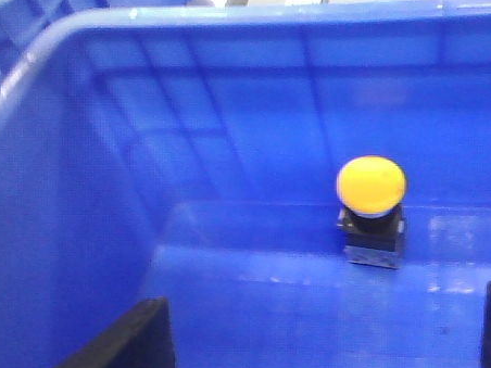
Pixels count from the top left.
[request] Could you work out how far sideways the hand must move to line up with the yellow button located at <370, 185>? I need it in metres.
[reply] 0.026 meters right
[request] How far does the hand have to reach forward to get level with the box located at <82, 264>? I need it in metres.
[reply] approx. 0.177 meters
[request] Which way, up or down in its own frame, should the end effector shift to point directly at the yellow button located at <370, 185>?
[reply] down
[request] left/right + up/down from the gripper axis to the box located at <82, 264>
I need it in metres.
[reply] 0.140 meters left, then 0.081 meters down
